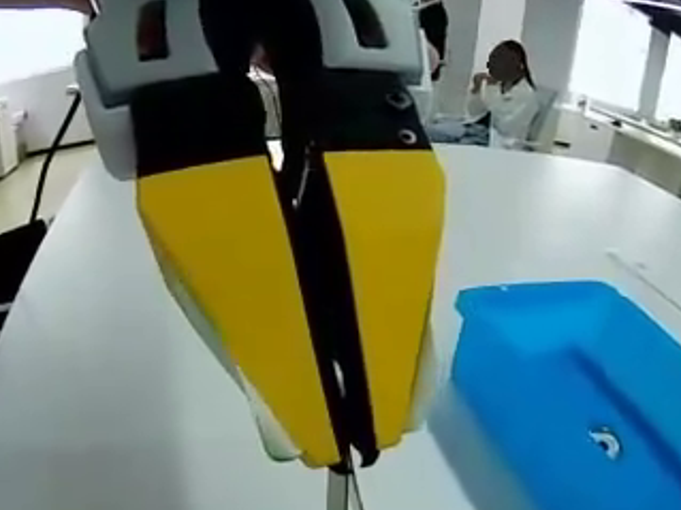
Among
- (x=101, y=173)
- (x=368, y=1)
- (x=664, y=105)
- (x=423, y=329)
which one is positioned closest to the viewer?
(x=423, y=329)

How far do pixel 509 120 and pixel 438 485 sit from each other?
7.511ft

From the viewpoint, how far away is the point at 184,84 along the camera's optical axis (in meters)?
0.074

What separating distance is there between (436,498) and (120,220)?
0.387 metres

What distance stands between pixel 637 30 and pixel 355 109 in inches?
235.94

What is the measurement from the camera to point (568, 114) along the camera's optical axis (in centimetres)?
313.1

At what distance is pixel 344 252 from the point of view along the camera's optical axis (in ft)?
0.222

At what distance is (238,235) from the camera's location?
64 millimetres

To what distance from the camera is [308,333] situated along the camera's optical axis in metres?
0.061

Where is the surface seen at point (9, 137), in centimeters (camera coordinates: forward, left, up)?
(318.0, 293.4, 121.6)

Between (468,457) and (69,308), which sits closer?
(468,457)

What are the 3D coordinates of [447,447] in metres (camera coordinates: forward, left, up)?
(0.196, -0.051, -0.090)

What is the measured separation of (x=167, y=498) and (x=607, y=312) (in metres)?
0.269

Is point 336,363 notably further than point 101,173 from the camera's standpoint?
No

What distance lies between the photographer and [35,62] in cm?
327.0

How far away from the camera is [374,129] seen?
3.05 inches

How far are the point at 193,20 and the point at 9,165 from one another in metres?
4.368

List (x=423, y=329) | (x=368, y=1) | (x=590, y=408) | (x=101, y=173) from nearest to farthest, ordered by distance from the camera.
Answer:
(x=423, y=329) < (x=368, y=1) < (x=590, y=408) < (x=101, y=173)

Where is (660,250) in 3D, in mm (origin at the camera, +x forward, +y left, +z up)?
(487, -415, 26)

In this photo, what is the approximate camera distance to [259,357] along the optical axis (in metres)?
0.059

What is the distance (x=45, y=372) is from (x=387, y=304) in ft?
0.799

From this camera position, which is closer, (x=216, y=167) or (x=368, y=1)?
(x=216, y=167)

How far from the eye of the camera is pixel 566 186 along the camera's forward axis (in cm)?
68.6
